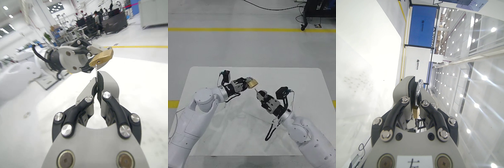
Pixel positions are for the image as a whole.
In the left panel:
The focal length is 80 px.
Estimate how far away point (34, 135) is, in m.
0.343
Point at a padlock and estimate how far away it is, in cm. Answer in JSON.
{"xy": [102, 57], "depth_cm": 15.1}
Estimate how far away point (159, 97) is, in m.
0.251
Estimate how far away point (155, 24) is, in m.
2.316
